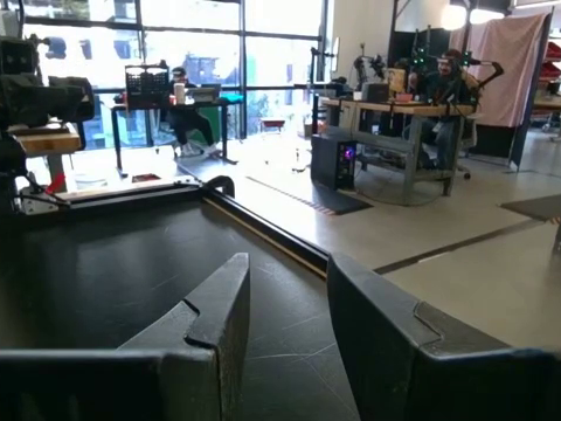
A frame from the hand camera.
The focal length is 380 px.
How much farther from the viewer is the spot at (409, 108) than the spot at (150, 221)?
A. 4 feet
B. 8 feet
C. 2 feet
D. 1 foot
B
